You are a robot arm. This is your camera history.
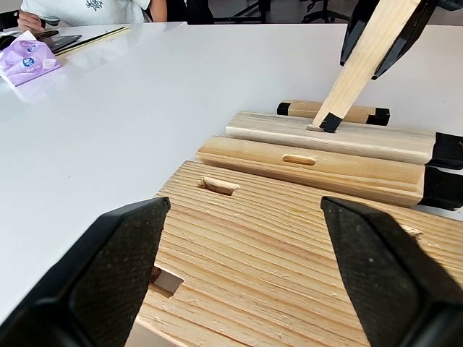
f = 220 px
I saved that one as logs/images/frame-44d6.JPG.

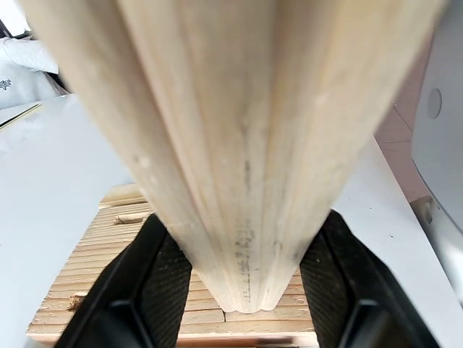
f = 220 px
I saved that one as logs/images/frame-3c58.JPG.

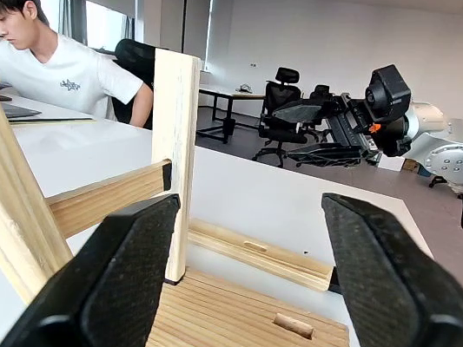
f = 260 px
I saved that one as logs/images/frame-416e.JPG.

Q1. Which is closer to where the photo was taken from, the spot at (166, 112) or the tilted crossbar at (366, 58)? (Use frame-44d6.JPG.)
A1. the tilted crossbar at (366, 58)

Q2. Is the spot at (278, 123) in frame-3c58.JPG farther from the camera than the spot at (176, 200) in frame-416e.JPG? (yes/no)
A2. no

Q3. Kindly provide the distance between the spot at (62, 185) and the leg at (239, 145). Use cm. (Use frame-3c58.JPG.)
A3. 40.3 centimetres

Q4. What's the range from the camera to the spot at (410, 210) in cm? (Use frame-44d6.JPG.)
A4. 15.8 centimetres

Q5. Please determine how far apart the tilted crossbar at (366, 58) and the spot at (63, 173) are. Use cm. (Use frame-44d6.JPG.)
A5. 34.7 centimetres

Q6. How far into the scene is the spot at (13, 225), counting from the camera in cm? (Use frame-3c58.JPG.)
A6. 29.4 centimetres

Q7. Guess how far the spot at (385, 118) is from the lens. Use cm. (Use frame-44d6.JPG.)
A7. 25.6 centimetres

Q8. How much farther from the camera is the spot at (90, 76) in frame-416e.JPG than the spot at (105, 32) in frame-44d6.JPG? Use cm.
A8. 28.6 centimetres

